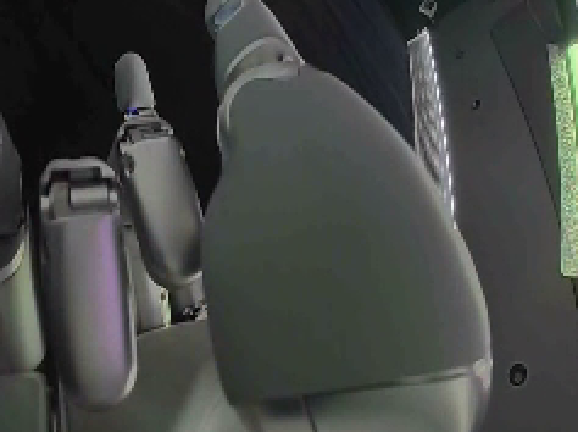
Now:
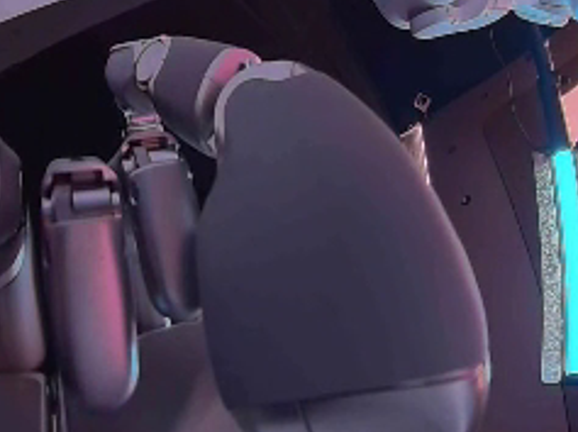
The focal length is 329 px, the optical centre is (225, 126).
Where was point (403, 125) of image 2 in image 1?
[410, 31]
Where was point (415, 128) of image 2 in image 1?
[422, 33]
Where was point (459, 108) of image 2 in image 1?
[468, 12]
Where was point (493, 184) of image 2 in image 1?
[503, 87]
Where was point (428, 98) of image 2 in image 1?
[434, 3]
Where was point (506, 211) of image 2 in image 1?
[516, 114]
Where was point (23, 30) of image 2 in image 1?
out of view
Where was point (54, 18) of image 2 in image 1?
out of view
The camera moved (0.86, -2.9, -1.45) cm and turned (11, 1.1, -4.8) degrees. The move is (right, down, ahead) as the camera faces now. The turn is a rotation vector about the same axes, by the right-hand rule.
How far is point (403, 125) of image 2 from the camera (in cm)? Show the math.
In image 1: (410, 31)
Lens distortion: too large to triangulate
Depth ≈ 264.3 cm
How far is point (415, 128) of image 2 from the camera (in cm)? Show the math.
In image 1: (422, 33)
Lens distortion: too large to triangulate
Depth ≈ 259.2 cm
